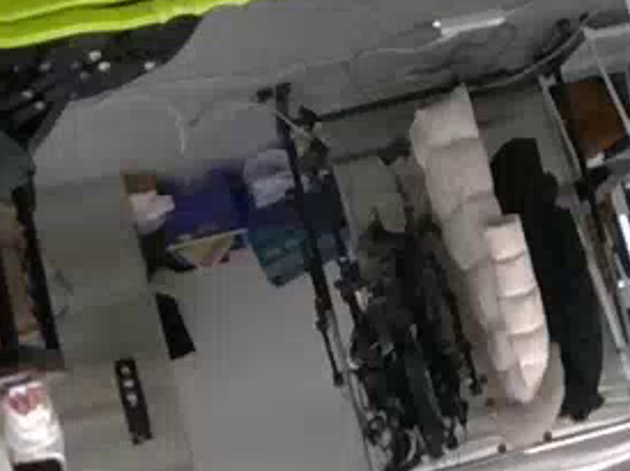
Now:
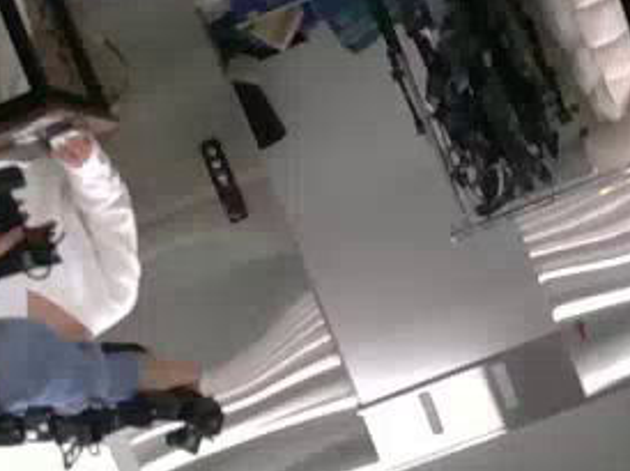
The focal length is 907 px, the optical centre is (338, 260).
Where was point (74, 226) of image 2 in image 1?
[1, 461]
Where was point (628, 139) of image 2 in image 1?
[535, 421]
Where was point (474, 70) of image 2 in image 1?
[400, 339]
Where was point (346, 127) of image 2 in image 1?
[255, 352]
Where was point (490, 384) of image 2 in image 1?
out of view
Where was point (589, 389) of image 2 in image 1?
out of view
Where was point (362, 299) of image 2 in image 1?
out of view
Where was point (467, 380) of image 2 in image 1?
out of view
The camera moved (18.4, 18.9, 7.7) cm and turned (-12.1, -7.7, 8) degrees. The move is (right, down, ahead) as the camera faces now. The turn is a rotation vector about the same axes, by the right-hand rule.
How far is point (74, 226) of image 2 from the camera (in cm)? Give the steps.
In image 1: (1, 461)
Lens distortion: small
Corrected for the turn = (1, 461) rotated by (12.1, 7.7, -8) degrees = (157, 296)
Disparity in x = 157 - 74 = 83 px
Pixels from centre = 157 - 338 = -181 px
Depth = (focal length × move right - pixels from centre × move ahead) / disparity = (907 × 18.4 - (-181) × 7.7) / 83 = (16688.8 - (-1393.7)) / 83 = 18082.5 / 83 = 217.9 cm
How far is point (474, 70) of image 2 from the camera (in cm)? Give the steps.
In image 1: (400, 339)
Lens distortion: small
Corrected for the turn = (400, 339) rotated by (12.1, 7.7, -8) degrees = (522, 128)
Disparity in y = 128 - 70 = 58 px
Pixels from centre = 128 - 260 = -132 px
Depth = (focal length × move down - pixels from centre × move ahead) / disparity = (907 × 18.9 - (-132) × 7.7) / 58 = (17142.3 - (-1016.4)) / 58 = 18158.7 / 58 = 313.1 cm
